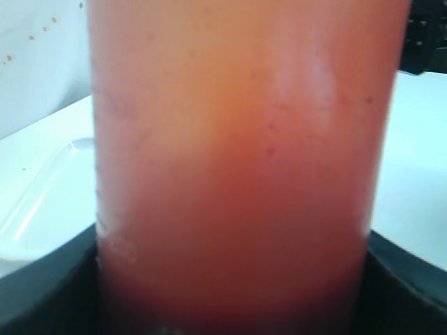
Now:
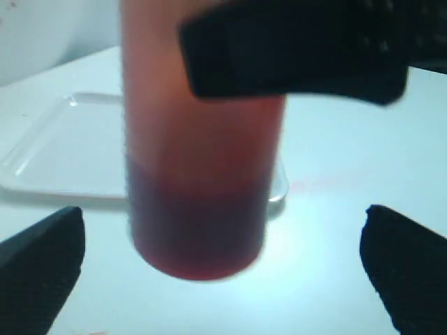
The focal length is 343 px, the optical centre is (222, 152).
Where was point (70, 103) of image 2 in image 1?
[71, 150]
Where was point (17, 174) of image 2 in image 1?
[15, 238]
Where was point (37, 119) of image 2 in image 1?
[36, 172]
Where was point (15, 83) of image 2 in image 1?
[13, 134]
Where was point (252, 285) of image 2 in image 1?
out of view
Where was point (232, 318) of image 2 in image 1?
out of view
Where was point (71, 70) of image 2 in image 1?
[70, 114]
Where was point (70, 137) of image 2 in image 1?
[70, 190]
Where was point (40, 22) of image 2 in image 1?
[35, 70]
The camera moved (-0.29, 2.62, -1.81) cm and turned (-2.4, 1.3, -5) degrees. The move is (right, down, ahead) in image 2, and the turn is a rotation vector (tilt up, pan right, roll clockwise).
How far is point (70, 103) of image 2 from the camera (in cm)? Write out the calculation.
Same point in image 1: (71, 150)
Lens distortion: small
With the camera's turn undone = (71, 150) rotated by (2.4, -1.3, 5) degrees = (63, 122)
Parallax in y = 122 − 103 = 19 px
Pixels from centre = 122 − 152 = -30 px
Depth = (focal length × move down − pixels from centre × move ahead) ÷ parallax = (343 × 2.62 − (-30) × (-1.81)) ÷ 19 = (898.66 − 54.3) ÷ 19 = 844.36 ÷ 19 = 44.4 cm
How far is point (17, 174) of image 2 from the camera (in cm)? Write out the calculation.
Same point in image 1: (15, 238)
Lens distortion: small
With the camera's turn undone = (15, 238) rotated by (2.4, -1.3, 5) degrees = (0, 205)
Parallax in y = 205 − 174 = 31 px
Pixels from centre = 205 − 152 = 53 px
Depth = (focal length × move down − pixels from centre × move ahead) ÷ parallax = (343 × 2.62 − 53 × (-1.81)) ÷ 31 = (898.66 − (-95.93)) ÷ 31 = 994.59 ÷ 31 = 32.1 cm
